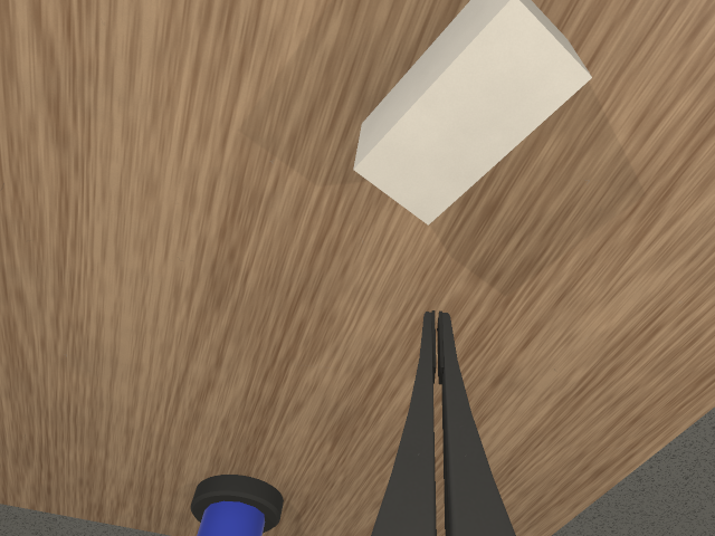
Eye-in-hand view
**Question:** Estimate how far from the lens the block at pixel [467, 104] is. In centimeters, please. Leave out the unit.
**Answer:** 23.8

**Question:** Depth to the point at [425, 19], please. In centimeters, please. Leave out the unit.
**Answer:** 26.5

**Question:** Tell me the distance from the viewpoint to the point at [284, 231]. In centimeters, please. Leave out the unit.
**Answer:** 35.5

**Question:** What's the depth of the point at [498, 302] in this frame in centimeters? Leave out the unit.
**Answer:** 37.8

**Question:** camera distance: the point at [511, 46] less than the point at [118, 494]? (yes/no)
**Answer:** Yes.

